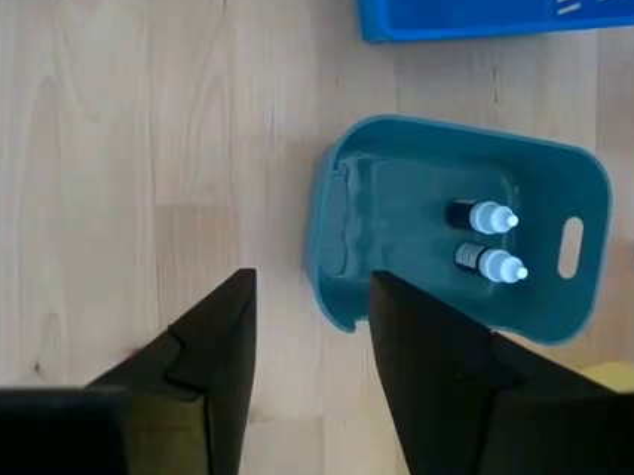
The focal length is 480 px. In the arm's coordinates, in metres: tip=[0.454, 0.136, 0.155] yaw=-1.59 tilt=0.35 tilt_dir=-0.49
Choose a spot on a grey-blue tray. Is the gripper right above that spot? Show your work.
Grey-blue tray: at (401, 213)
Spot straight below the gripper: (242, 229)
Error right in the image ≈ 0.096 m
Error up in the image ≈ 0.009 m
Image right, in the arm's axes = (cos(yaw), sin(yaw)) = (cos(-1.59), sin(-1.59)) = (-0.019, -1.000)
Image up, in the arm's axes = (-sin(yaw), cos(yaw)) = (1.000, -0.019)
Move = error right × image right + error up × image up = 0.096 × (-0.019, -1.000) + 0.009 × (1.000, -0.019) = (0.007, -0.096) m
New position = tip + move = (0.454, 0.136) + (0.007, -0.096) = (0.461, 0.040) m
Length of the move = √(0.007² + (-0.096)²) = 0.096 m
Lined up (within 0.02 m)? 0.096 ≥ 0.02, so no
